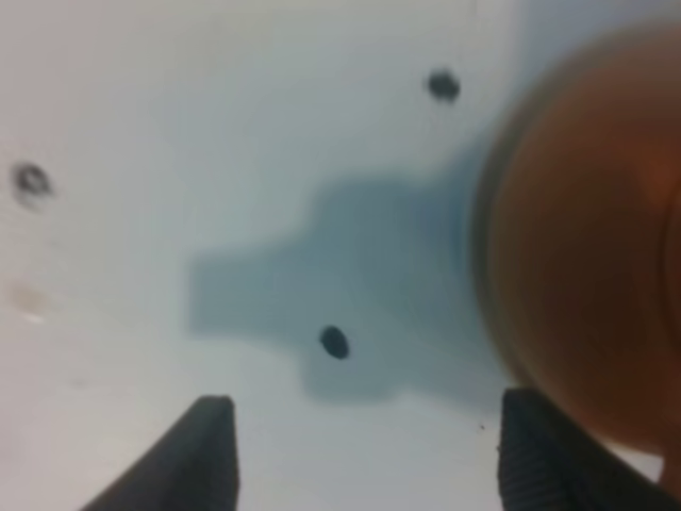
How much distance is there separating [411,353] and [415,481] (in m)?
0.035

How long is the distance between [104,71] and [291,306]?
0.074 meters

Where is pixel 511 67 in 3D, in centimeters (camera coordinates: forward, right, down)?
(16.4, 4.2, -4.8)

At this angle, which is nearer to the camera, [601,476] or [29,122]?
[601,476]

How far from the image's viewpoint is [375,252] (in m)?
0.169

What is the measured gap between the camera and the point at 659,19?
0.525ft

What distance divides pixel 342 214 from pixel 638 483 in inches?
3.73

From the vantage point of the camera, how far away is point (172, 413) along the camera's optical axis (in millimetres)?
171

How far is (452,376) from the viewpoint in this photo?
0.570ft

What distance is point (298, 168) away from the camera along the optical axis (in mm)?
165

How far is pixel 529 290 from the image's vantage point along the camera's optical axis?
0.538ft

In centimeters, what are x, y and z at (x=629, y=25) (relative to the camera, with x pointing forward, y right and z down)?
(16.2, 7.1, -5.7)

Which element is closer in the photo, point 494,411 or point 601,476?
point 601,476

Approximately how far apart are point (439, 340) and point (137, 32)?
0.356 ft

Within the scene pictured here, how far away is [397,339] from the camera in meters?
0.172

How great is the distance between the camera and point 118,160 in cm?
16.3

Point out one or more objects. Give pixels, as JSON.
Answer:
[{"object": "round reddish-brown clay teapot", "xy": [585, 266]}]
